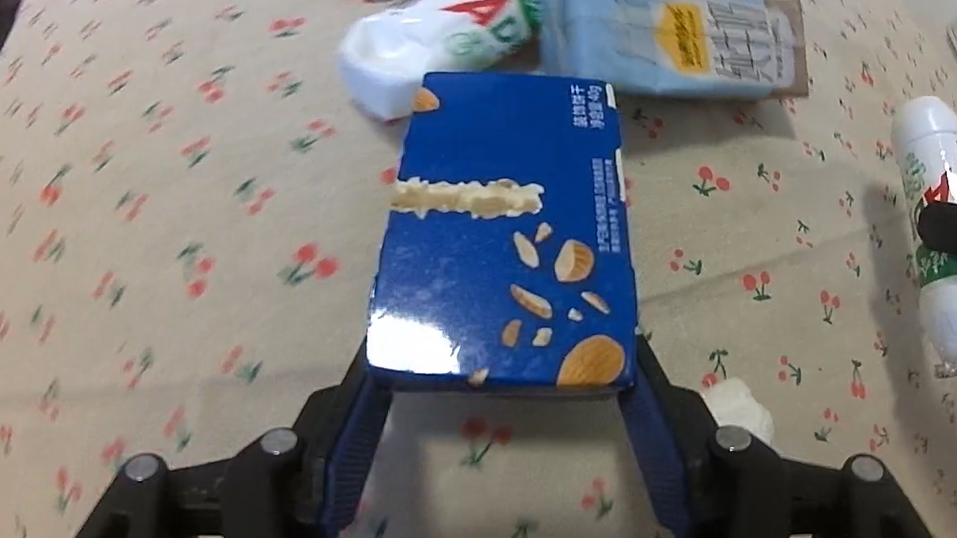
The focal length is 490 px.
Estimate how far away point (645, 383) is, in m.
0.096
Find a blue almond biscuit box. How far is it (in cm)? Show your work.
Pixel: (503, 282)
Endpoints: (386, 230), (627, 232)
Span in pixels = sqrt((627 - 386)^2 + (232 - 230)^2) = 241 px
True span ≈ 5.7 cm
Distance = focal length * true span / span in pixels = 490 * 5.7 / 241 = 11.6 cm
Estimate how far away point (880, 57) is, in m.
0.267
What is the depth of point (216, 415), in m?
0.121
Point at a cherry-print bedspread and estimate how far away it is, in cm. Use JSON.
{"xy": [174, 201], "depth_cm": 14.6}
